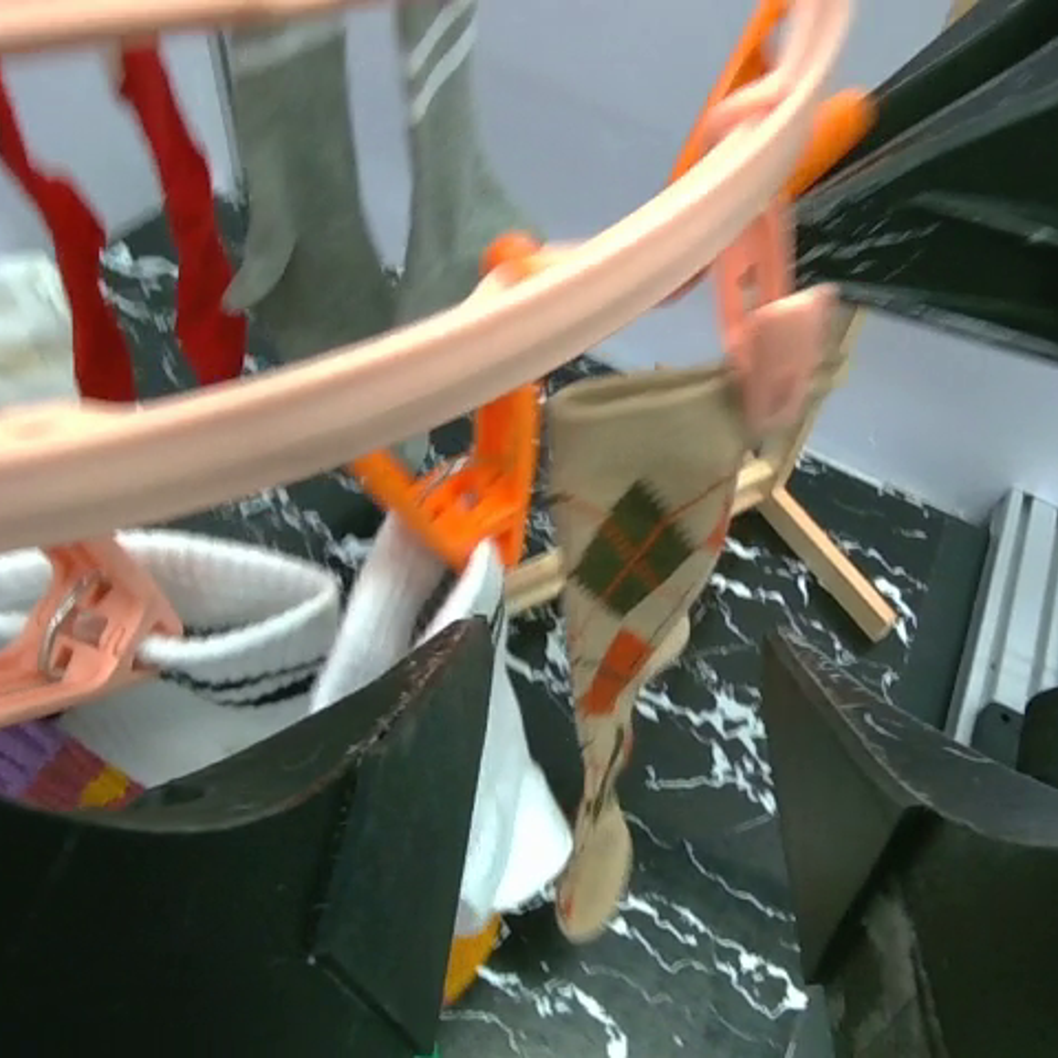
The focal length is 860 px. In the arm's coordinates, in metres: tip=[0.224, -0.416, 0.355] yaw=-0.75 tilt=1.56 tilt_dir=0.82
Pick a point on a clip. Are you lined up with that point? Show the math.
Clip: at (774, 353)
Going straight down, the gripper lands at: (505, 1023)
Offset right in the picture ≈ 0.024 m
Offset up in the picture ≈ 0.058 m
Picture right, in the arm's axes = (cos(yaw), sin(yaw)) = (cos(-0.75), sin(-0.75)) = (0.732, -0.682)
Picture up, in the arm's axes = (-sin(yaw), cos(yaw)) = (0.682, 0.732)
Move = offset right × picture right + offset up × picture up = 0.024 × (0.732, -0.682) + 0.058 × (0.682, 0.732) = (0.057, 0.026) m
Target = tip + move = (0.224, -0.416) + (0.057, 0.026) = (0.281, -0.390) m
Length of the move = √(0.057² + 0.026²) = 0.063 m
Lined up (within 0.02 m)? 0.063 ≥ 0.02, so no
